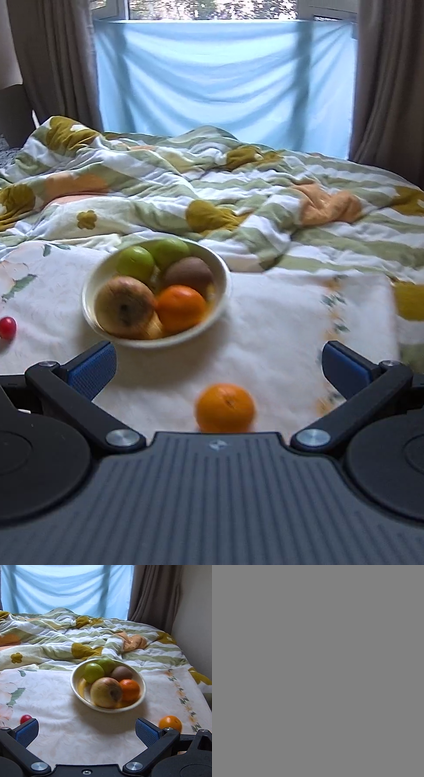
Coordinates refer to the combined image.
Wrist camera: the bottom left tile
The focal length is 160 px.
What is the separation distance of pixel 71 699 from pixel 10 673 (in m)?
0.21

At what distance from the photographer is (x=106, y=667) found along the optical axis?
0.43 metres

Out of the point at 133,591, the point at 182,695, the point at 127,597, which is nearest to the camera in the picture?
the point at 182,695

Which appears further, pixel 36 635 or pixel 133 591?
pixel 133 591

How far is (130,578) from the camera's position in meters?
1.37

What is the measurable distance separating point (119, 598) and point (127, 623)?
37.1 cm

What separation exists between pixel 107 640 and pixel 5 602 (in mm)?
1123

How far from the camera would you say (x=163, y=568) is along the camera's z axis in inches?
45.44

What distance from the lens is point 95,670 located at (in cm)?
40.1

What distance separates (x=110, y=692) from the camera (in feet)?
1.09

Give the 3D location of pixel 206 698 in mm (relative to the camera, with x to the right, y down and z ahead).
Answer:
(460, 113, 618)

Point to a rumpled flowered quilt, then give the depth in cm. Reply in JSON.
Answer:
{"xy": [22, 640], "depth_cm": 85.6}

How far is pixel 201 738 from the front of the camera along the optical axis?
0.08 m

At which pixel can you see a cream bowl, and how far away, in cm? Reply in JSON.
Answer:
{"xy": [138, 697], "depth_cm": 38.6}

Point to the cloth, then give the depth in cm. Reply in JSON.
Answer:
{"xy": [47, 697], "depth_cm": 37.1}

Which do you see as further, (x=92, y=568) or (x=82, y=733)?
(x=92, y=568)

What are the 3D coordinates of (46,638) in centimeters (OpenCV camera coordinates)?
(-34.6, -19.5, 89.7)

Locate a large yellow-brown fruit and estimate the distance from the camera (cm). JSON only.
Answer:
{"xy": [105, 692], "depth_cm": 32.8}

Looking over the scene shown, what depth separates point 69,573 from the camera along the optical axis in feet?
4.15

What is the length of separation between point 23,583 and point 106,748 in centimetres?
157.6

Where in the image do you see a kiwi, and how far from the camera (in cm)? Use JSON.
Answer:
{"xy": [121, 673], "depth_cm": 42.0}

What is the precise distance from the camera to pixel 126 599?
4.922 feet
